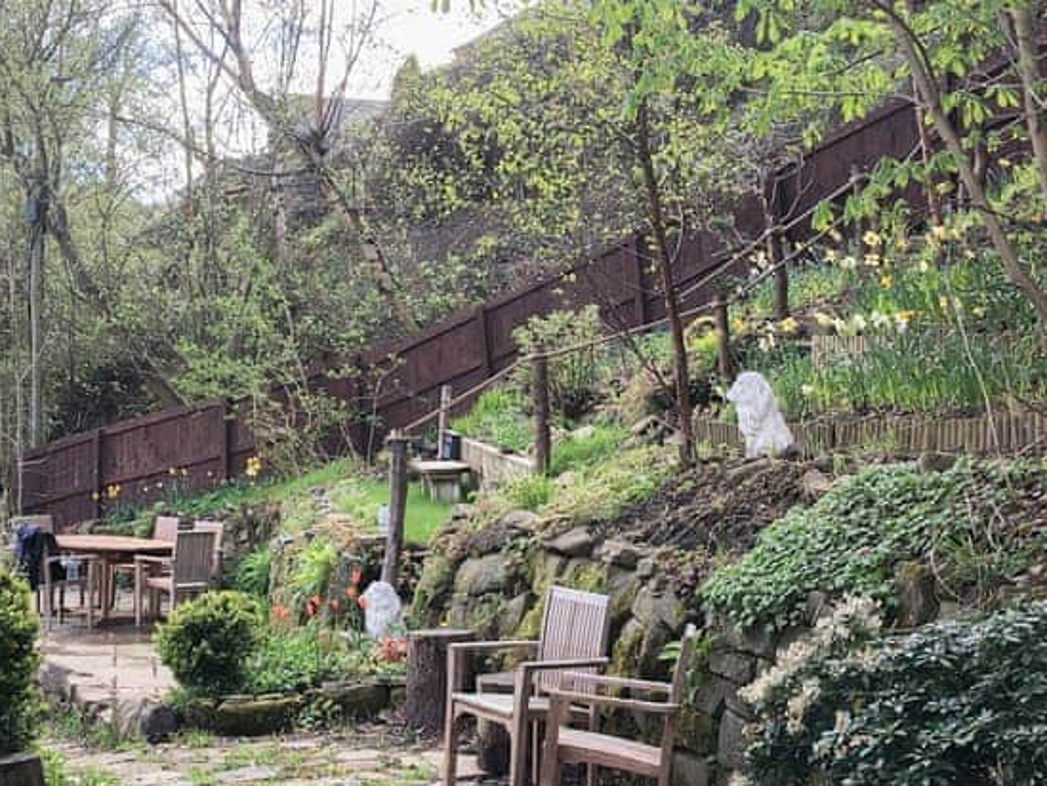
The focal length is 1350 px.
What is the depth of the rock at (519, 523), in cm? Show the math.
Opposite edges: (499, 519), (537, 527)
Real size ≈ 23.2 cm
Size in the image = √((537 - 499)² + (527 - 519)²) = 39 px
Distance from the camera = focal length · real size / size in the image = 1350 · 23.2 / 39 = 803.1 cm
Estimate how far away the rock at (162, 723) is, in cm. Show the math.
Opposite edges: (137, 723), (181, 723)
Real size ≈ 24.7 cm
Size in the image = 181 - 137 = 44 px
Distance from the camera = focal length · real size / size in the image = 1350 · 24.7 / 44 = 757.8 cm
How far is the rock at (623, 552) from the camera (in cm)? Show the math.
Opposite edges: (599, 546), (642, 558)
Real size ≈ 21.9 cm
Size in the image = √((642 - 599)² + (558 - 546)²) = 45 px
Distance from the camera = focal length · real size / size in the image = 1350 · 21.9 / 45 = 657.0 cm
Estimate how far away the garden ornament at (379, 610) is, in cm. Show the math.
Opposite edges: (381, 580), (381, 640)
Real size ≈ 40.3 cm
Size in the image = 640 - 580 = 60 px
Distance from the camera = focal length · real size / size in the image = 1350 · 40.3 / 60 = 906.7 cm
